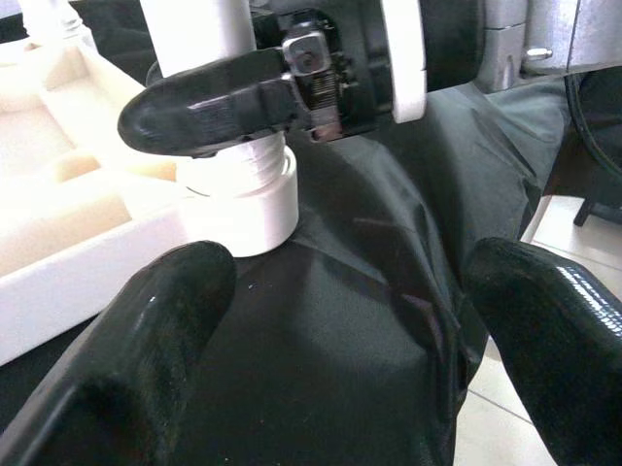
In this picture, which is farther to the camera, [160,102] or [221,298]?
[160,102]

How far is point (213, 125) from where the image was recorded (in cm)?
12.7

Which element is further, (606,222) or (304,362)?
(606,222)

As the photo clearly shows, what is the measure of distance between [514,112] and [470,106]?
0.124ft

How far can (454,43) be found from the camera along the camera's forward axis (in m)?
0.12

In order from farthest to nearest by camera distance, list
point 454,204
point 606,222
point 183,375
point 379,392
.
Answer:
1. point 606,222
2. point 454,204
3. point 379,392
4. point 183,375

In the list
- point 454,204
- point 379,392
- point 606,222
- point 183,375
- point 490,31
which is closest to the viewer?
point 183,375

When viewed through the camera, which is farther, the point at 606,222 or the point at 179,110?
the point at 606,222

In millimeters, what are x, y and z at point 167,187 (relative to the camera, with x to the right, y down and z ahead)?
(-64, -19, 173)

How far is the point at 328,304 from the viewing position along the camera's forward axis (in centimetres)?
17.0

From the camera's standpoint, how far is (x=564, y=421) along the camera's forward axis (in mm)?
65

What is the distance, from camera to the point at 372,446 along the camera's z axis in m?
0.13

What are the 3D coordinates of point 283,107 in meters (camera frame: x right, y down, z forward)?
(-0.009, -0.039, 0.125)

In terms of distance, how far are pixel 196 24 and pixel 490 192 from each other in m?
0.17

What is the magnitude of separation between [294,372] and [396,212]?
3.88 inches

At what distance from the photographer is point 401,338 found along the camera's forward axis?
0.16 m

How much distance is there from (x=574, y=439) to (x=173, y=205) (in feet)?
0.48

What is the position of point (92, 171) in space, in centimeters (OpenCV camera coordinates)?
(-10.7, -2.9, 19.1)

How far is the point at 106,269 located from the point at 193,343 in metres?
0.09

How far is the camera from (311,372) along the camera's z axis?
147 mm

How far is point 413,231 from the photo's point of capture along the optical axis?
0.19 metres

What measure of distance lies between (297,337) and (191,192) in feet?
0.25

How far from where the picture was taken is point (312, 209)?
21.3cm
